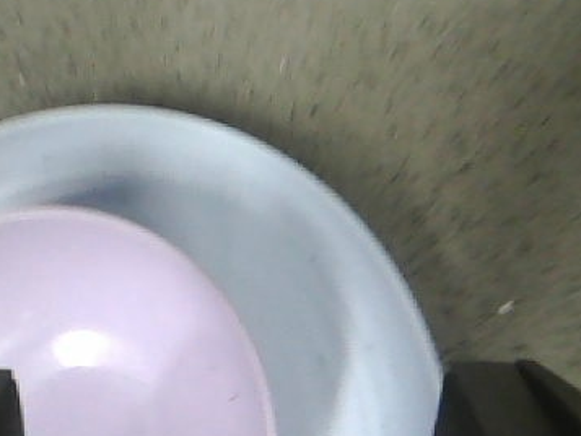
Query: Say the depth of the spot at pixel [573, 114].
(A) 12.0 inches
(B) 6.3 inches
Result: (A)
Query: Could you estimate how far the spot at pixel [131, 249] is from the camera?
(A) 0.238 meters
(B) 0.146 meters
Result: (A)
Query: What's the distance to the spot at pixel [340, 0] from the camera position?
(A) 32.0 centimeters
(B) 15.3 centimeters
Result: (A)
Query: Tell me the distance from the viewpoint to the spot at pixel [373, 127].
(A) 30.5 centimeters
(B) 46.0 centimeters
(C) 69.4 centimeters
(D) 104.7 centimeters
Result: (A)
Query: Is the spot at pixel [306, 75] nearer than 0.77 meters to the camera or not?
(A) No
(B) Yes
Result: (B)
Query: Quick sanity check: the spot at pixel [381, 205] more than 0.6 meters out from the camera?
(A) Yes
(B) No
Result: (B)
